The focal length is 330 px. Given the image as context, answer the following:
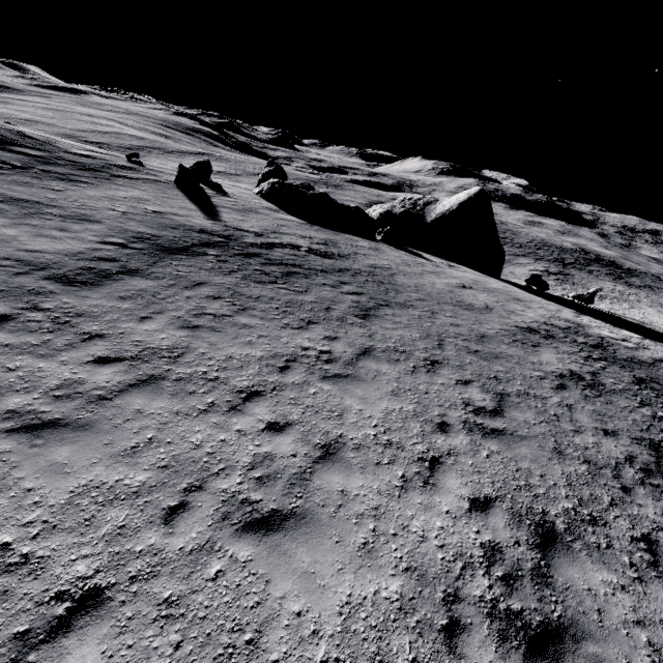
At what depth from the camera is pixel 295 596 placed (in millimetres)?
4301

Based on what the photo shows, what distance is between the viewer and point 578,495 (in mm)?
6922

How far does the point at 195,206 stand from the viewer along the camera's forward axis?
1898cm

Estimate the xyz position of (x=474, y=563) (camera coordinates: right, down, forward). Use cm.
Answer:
(225, 363, 520)

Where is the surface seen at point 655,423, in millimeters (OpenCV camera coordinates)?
(9926, 2811, 10164)

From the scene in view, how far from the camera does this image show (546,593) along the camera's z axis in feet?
16.5

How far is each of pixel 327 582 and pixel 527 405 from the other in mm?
7631

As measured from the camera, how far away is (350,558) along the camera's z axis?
4848 mm

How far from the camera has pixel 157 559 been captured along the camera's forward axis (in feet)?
14.2

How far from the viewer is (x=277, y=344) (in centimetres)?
938

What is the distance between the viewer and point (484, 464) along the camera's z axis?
7.10 m

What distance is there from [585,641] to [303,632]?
3.96m

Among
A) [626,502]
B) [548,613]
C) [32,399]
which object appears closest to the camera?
[548,613]

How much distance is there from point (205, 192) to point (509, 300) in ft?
66.8

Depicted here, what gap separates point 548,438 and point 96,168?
88.8ft

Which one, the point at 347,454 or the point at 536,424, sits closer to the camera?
the point at 347,454

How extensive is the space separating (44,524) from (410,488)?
18.3 feet

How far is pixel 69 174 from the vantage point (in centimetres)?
1848

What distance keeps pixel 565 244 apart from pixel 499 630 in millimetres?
88537

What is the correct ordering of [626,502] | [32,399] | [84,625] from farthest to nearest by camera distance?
1. [626,502]
2. [32,399]
3. [84,625]

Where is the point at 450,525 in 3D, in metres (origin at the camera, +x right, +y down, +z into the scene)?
(2.03, 3.32, 5.67)

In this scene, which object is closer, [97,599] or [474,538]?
[97,599]
